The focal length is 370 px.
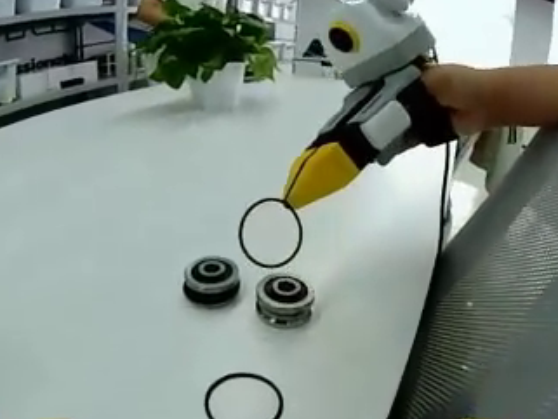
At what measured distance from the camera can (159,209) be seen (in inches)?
15.67

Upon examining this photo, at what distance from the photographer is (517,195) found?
27.3 cm

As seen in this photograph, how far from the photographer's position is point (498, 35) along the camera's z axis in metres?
4.426

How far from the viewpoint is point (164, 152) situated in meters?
0.591

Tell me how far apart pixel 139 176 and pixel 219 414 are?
15.04 inches

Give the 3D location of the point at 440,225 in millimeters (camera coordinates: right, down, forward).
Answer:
(189, 14, 403)

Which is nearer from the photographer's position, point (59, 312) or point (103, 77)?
point (59, 312)

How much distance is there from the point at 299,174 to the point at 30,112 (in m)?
2.689

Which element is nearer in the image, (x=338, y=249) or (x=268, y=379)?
(x=268, y=379)

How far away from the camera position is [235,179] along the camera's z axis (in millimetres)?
484

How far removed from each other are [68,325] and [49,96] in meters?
2.323

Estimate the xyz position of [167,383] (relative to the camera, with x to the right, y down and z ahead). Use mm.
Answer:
(-67, 102, 194)

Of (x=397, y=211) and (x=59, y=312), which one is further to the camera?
(x=397, y=211)

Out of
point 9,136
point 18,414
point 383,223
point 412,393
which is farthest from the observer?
point 9,136

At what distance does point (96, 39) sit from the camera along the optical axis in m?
2.525

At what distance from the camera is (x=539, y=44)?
4165 millimetres

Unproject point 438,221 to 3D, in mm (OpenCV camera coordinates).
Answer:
(192, 10, 415)

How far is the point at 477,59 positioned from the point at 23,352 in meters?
6.007

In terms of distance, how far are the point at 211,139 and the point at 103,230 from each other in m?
0.349

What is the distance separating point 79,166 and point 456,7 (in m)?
5.902

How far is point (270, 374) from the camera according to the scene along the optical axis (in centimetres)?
20.7

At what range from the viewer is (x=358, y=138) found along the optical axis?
231 mm

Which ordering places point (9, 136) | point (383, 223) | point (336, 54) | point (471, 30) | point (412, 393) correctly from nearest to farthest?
point (412, 393) → point (336, 54) → point (383, 223) → point (9, 136) → point (471, 30)
